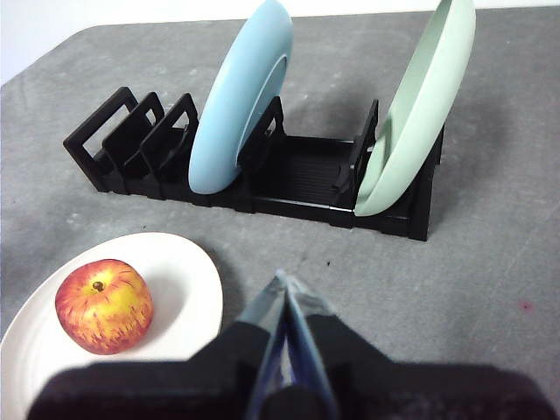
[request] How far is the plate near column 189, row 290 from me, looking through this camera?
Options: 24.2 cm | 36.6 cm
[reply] 36.6 cm
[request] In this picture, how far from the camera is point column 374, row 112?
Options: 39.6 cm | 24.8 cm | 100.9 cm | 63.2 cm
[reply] 39.6 cm
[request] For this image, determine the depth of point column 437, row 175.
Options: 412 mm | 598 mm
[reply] 412 mm
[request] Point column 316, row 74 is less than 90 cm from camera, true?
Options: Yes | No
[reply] Yes
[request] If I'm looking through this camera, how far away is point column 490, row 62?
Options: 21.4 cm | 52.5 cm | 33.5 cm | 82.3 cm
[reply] 52.5 cm
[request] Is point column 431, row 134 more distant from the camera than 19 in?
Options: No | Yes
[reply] No
